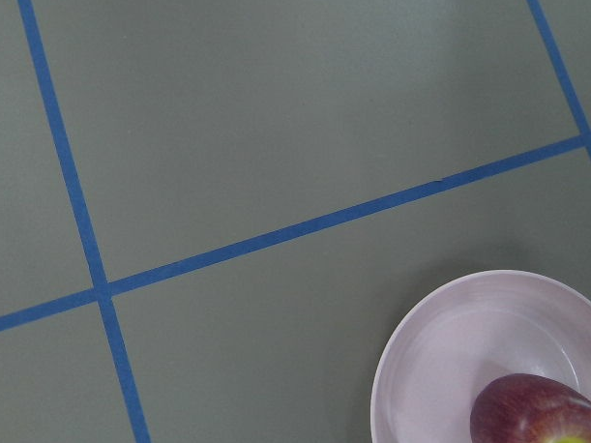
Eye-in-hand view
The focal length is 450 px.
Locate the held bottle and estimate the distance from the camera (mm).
There isn't a held bottle in this view.
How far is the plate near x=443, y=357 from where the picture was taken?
Roughly 341 mm.
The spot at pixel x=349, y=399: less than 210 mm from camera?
no
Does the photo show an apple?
yes
